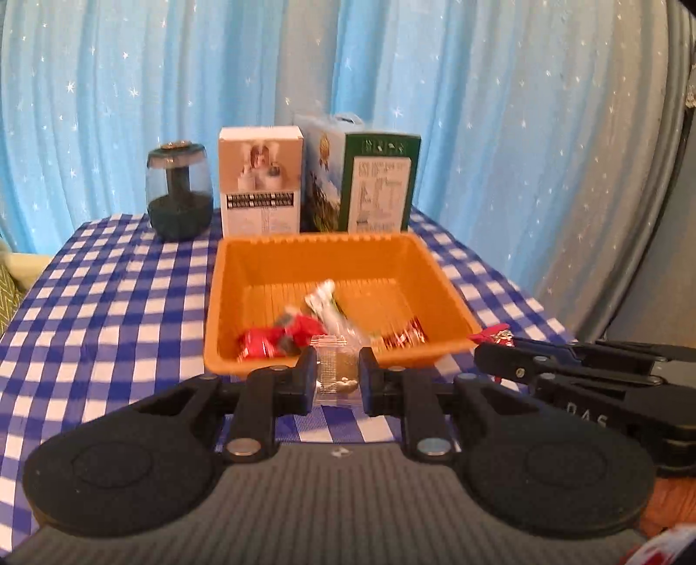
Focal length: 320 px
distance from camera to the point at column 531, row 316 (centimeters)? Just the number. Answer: 43.6
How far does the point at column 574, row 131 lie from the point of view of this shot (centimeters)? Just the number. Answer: 72.2
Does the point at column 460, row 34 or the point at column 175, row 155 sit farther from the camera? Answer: point at column 460, row 34
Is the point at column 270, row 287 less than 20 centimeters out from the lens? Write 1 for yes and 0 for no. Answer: 0
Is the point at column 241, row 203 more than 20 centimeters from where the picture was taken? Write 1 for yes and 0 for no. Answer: 1
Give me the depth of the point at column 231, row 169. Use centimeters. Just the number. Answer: 46.6
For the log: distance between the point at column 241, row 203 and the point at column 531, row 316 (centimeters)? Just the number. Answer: 49.3
